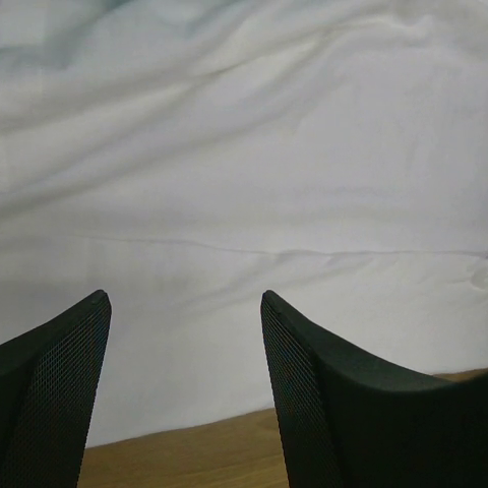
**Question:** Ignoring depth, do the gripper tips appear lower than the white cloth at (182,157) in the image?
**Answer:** Yes.

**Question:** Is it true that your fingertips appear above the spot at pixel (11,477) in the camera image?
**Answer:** Yes.

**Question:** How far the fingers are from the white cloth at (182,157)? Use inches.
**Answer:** 4.5 in.

